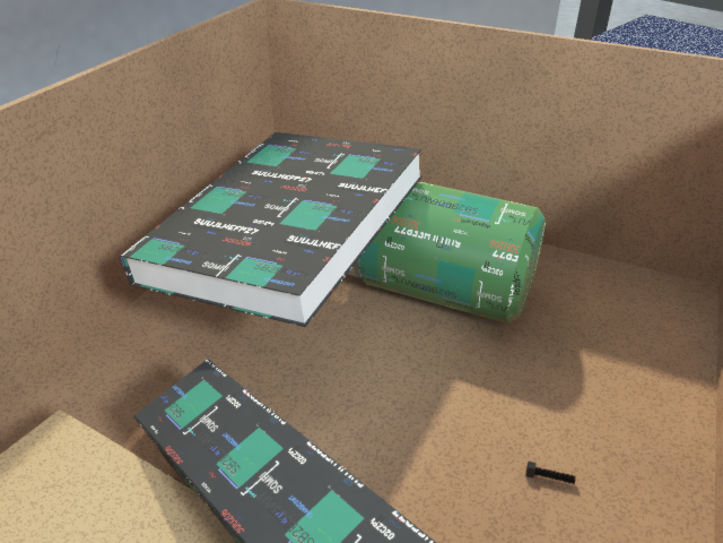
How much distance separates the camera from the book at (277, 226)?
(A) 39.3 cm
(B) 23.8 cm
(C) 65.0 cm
(A) 39.3 cm

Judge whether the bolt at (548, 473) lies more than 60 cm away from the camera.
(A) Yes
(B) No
(B) No

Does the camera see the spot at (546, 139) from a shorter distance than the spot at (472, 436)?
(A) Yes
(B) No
(B) No

